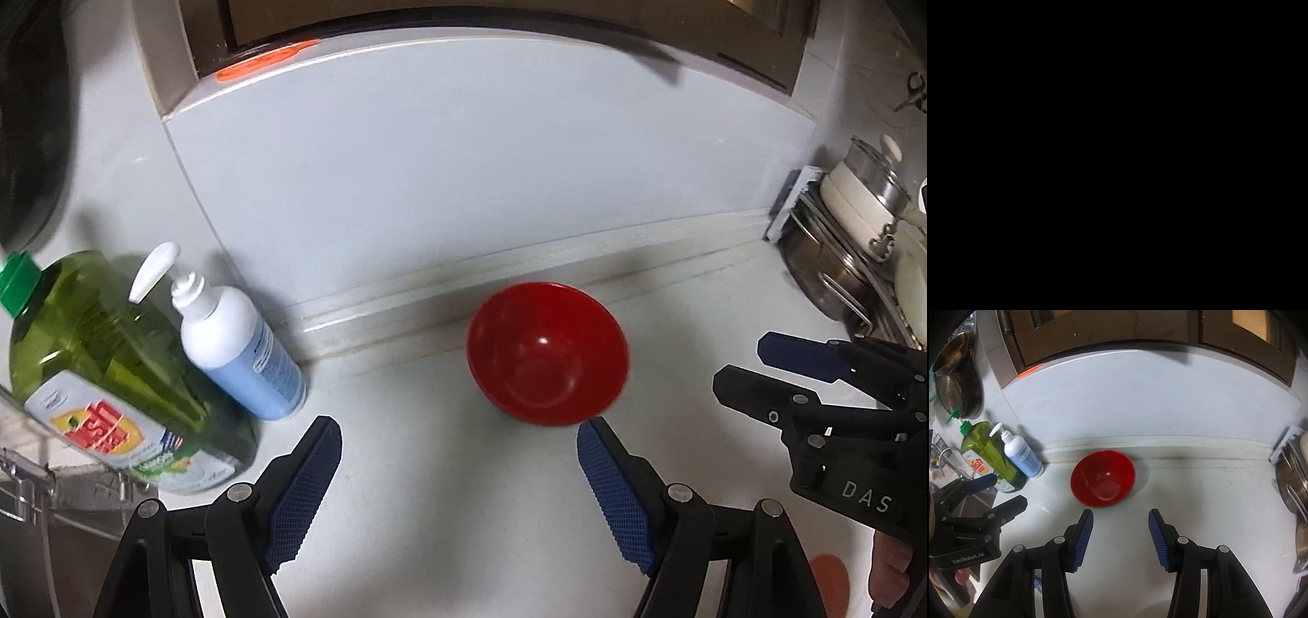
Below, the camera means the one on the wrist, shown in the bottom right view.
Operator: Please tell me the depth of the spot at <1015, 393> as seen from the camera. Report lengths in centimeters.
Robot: about 20.5cm
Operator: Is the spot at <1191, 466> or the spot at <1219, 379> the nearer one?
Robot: the spot at <1219, 379>
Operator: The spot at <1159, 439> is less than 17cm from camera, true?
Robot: no
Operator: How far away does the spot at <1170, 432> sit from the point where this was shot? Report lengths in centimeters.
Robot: about 29.0cm
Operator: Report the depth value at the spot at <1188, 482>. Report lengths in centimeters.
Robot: about 29.6cm
